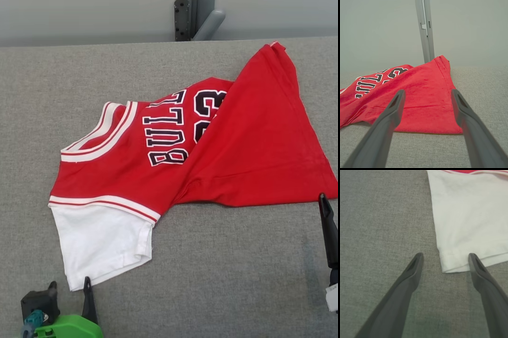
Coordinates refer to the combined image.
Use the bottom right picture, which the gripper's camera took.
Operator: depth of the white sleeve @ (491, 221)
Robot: 0.108 metres
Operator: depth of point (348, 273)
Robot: 0.115 metres
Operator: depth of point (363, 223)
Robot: 0.130 metres
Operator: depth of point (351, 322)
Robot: 0.104 metres
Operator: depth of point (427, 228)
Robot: 0.118 metres
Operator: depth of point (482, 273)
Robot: 0.077 metres
